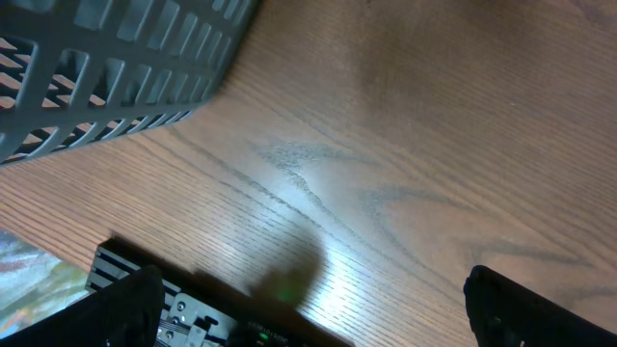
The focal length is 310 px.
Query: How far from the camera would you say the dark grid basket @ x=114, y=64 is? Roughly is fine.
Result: It's about 153 mm away.
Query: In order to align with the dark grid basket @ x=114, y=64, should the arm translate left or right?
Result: Left for the dark grid basket @ x=114, y=64.
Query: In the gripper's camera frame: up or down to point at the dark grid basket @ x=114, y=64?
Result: Nudge it up.
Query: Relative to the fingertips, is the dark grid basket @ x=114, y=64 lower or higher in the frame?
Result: The dark grid basket @ x=114, y=64 is higher in the frame.
